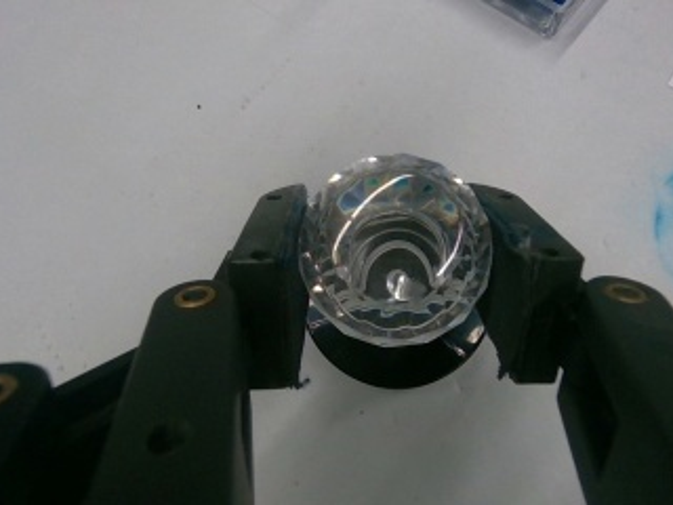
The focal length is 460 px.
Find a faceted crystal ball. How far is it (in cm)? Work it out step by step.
Pixel: (394, 236)
Edges: (387, 155), (404, 344)
Apparent span = √((404 - 387)² + (344 - 155)²) = 190 px
Actual span ≈ 4.2 cm
Distance from the camera = focal length · actual span / apparent span = 460 · 4.2 / 190 = 10.2 cm
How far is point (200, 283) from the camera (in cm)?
8.1
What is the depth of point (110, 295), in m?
0.152
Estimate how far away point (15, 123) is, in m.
0.174
